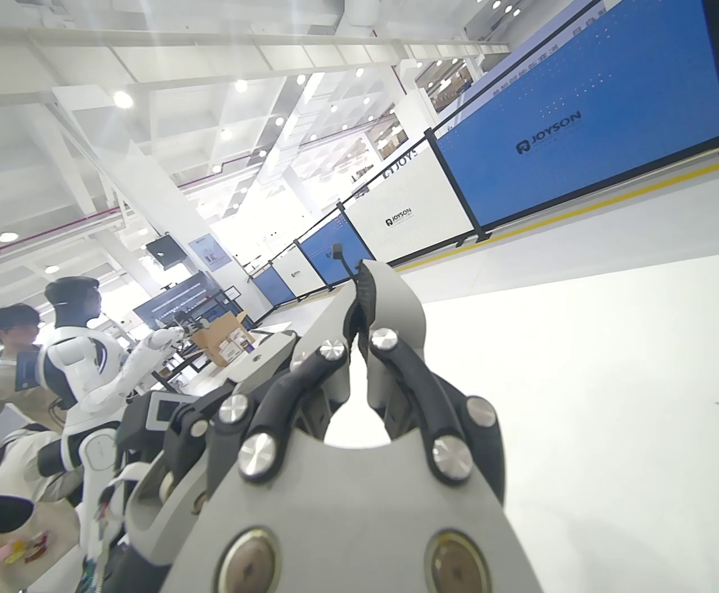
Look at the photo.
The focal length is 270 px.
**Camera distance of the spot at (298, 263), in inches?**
approximately 160.1 inches

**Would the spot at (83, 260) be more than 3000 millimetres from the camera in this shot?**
yes

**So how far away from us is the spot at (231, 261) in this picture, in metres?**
approximately 4.308 metres

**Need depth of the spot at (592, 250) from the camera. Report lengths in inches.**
approximately 56.9 inches

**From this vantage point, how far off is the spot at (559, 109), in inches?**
approximately 63.8 inches

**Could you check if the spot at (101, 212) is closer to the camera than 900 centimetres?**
yes

